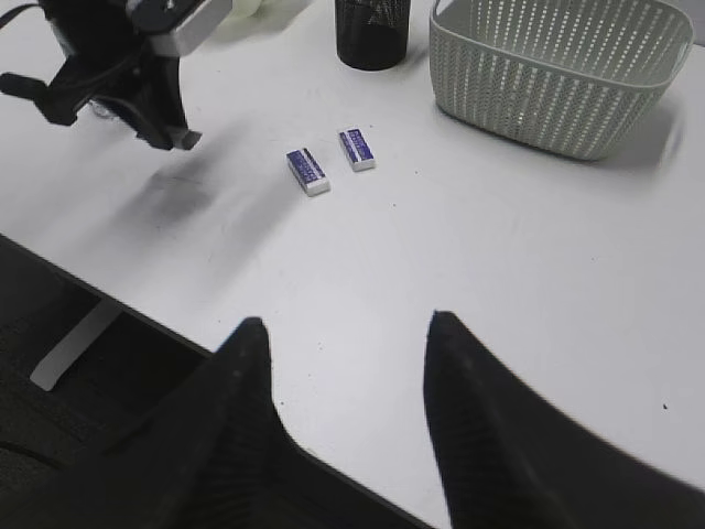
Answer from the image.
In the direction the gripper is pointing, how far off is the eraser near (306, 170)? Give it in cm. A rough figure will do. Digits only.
35
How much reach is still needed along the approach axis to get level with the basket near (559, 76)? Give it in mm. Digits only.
333
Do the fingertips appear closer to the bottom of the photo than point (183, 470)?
No.
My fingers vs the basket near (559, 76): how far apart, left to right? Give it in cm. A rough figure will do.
17 right
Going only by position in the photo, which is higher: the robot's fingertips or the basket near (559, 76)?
The basket near (559, 76).
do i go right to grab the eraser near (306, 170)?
No.
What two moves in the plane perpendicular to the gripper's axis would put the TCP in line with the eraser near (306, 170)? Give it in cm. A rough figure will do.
3 left, then 6 down
